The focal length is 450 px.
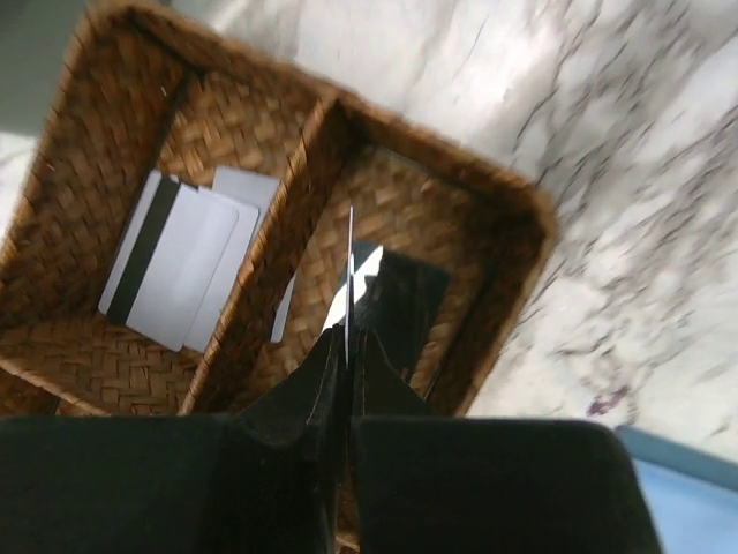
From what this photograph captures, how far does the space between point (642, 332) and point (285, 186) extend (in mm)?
197

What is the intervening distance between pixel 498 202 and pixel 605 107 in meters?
0.078

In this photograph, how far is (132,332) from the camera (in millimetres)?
250

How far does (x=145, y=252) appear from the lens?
9.73 inches

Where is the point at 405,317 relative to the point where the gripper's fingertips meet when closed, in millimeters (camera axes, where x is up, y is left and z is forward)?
(0, -24, 92)

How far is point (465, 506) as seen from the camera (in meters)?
0.029

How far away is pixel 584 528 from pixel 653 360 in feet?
0.816

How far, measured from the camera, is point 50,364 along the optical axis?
0.624 ft

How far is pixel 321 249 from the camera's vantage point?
0.793 ft

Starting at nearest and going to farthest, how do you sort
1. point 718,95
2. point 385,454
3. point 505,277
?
1. point 385,454
2. point 505,277
3. point 718,95

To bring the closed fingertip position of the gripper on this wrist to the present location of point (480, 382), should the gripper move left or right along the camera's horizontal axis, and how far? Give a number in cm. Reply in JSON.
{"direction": "right", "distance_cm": 4.6}

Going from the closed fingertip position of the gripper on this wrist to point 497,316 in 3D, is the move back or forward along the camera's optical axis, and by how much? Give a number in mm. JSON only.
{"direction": "forward", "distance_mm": 28}

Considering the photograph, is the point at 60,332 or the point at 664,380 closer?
the point at 60,332

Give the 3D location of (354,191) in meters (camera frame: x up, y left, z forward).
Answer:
(0.048, 0.010, 0.238)

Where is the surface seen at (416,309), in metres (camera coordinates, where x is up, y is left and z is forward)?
(-0.014, -0.023, 0.240)

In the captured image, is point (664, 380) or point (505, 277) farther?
point (664, 380)

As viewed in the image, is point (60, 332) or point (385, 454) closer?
point (385, 454)

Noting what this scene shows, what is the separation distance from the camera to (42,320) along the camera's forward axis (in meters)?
0.217

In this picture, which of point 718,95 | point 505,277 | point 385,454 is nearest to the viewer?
point 385,454

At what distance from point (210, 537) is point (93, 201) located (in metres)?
0.224

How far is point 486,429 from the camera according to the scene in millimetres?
33

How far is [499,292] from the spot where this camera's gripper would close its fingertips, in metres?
0.077

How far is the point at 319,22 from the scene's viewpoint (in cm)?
23.3

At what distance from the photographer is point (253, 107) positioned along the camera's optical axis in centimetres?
23.7

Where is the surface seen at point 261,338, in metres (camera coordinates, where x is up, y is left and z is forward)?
(-0.029, 0.059, 0.238)

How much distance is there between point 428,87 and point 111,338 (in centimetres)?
21.1
